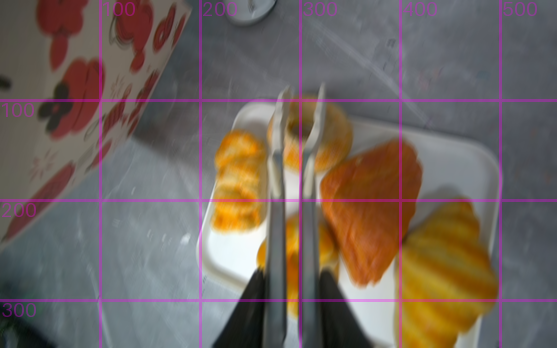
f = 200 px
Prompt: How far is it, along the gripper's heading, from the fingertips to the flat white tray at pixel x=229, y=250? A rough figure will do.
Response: approx. 12 centimetres

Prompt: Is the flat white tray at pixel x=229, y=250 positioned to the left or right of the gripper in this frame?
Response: left

